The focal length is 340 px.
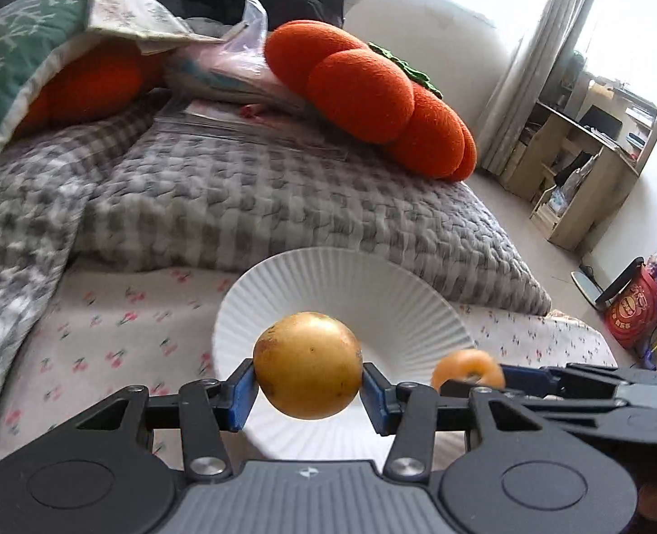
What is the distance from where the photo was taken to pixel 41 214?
208mm

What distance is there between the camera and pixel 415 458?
0.196 ft

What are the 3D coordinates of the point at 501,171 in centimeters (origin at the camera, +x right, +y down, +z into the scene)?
(124.3, -69.8, 212.8)

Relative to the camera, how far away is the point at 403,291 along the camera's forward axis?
30.5cm

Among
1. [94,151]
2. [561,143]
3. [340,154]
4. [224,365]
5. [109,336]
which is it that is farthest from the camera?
[561,143]

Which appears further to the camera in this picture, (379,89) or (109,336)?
(379,89)

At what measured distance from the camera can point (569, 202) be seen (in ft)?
5.128

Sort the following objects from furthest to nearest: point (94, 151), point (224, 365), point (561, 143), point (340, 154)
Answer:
1. point (561, 143)
2. point (340, 154)
3. point (94, 151)
4. point (224, 365)

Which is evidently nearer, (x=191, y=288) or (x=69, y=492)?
(x=69, y=492)

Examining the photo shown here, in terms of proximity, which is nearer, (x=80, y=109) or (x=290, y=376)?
(x=290, y=376)

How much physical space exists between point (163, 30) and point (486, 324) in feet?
1.831

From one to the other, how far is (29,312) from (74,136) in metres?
0.235

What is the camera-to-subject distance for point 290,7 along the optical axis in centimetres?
71.2

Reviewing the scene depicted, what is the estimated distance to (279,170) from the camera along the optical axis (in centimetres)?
33.7

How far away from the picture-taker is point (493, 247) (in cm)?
39.1

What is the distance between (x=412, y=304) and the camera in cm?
30.0

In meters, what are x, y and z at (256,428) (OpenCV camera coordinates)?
(-0.040, 0.090, 0.171)

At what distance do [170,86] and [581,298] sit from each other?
5.975ft

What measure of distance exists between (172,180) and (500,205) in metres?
1.982

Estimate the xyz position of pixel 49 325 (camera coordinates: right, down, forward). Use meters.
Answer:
(-0.227, 0.043, 0.202)

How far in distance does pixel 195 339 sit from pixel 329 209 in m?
0.173

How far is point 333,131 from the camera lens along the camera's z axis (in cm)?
46.4

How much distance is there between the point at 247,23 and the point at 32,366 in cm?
56.2
